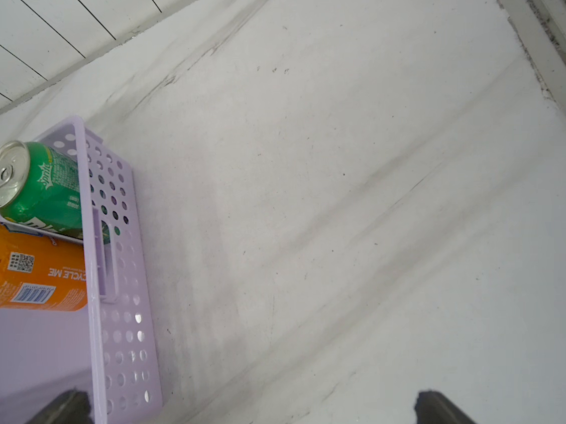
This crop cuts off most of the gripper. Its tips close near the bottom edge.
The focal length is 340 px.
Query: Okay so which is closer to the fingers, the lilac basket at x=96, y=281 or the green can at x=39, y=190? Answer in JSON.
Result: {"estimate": "lilac basket"}
